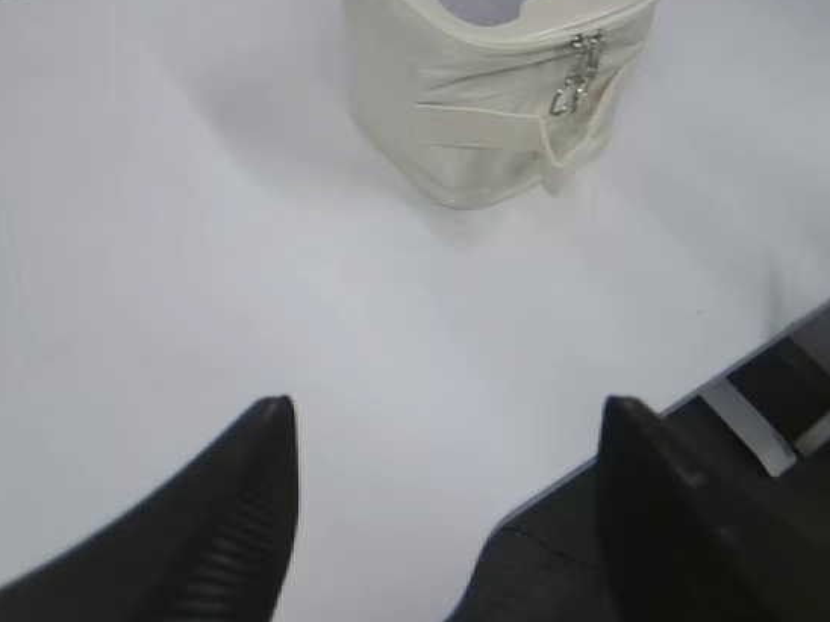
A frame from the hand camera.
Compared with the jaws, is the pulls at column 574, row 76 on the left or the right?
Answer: right
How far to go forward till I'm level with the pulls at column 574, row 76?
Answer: about 34 centimeters
